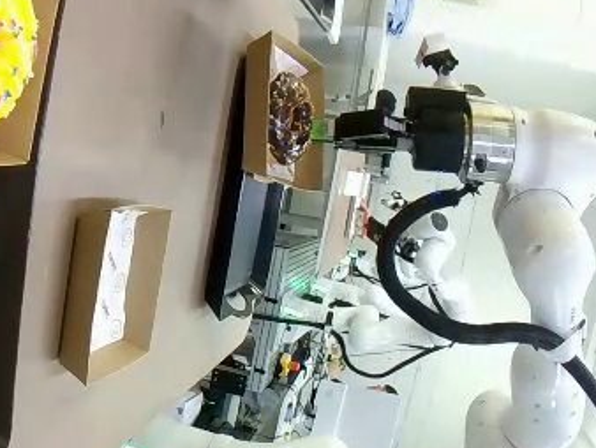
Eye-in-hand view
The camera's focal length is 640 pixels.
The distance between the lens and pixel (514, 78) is 4.18 m.
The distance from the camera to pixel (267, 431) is 2.75 m.
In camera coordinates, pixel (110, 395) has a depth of 0.59 m.
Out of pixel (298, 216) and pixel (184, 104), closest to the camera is pixel (184, 104).
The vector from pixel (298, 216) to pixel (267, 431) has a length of 0.99 m.
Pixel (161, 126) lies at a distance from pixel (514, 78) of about 4.03 m.
